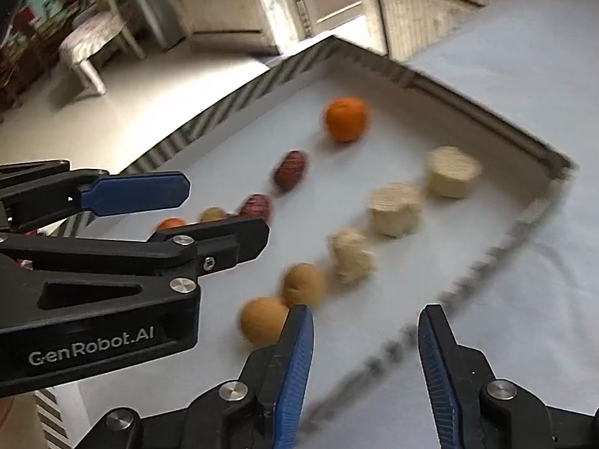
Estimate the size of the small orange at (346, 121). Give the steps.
True size ≈ 3.1 cm
Endpoints: (346, 97), (346, 142)
Apparent size = 142 − 97 = 45 px
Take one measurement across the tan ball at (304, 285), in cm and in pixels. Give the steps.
True size ≈ 2.2 cm
Endpoints: (283, 282), (326, 288)
Apparent size = √((326 − 283)² + (288 − 282)²) = 43 px
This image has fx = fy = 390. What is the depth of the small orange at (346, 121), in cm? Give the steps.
Distance from the camera = focal length × true size ÷ apparent size = 390 × 3.1 ÷ 45 = 26.9 cm
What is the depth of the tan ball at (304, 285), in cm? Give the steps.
Distance from the camera = focal length × true size ÷ apparent size = 390 × 2.2 ÷ 43 = 20.0 cm
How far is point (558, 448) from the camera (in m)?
0.061
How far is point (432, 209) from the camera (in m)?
0.224
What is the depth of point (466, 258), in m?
0.202
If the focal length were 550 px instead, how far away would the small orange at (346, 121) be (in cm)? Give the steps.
Distance from the camera = focal length × true size ÷ apparent size = 550 × 3.1 ÷ 45 = 37.9 cm
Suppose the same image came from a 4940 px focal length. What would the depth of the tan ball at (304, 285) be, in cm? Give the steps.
Distance from the camera = focal length × true size ÷ apparent size = 4940 × 2.2 ÷ 43 = 252.7 cm
